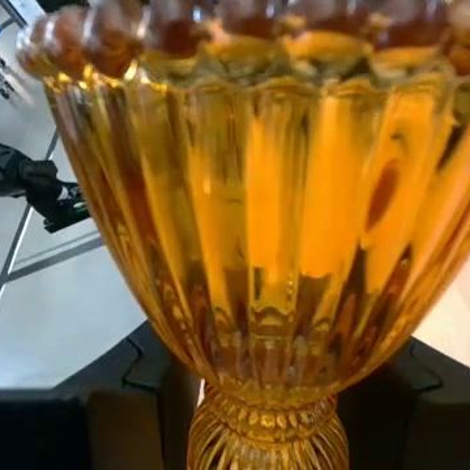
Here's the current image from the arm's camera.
**Question:** fingertips—the amber candle stick holder at pixel (299, 136) distance?
[A] 0.068 m [B] 0.033 m
**Answer:** A

